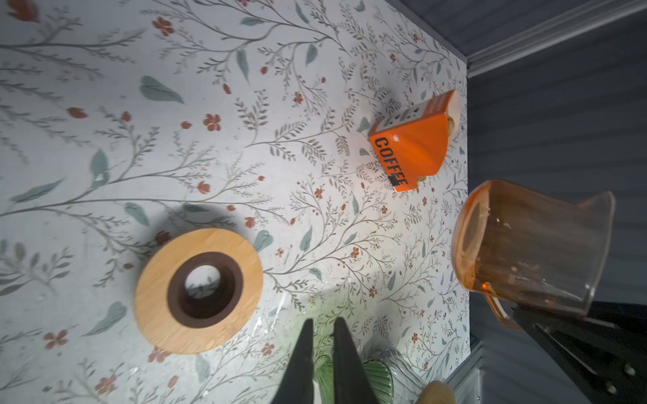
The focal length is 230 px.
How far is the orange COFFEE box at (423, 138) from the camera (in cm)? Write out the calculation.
True size ≈ 9.0 cm
Edges: (409, 109), (438, 170)
Apparent size = sqrt((438 - 409)^2 + (170 - 109)^2) = 68 px
Depth = focal length * true size / apparent size = 230 * 9.0 / 68 = 30.4 cm
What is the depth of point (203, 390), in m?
0.22
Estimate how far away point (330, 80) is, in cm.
31.2
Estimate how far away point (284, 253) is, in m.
0.27
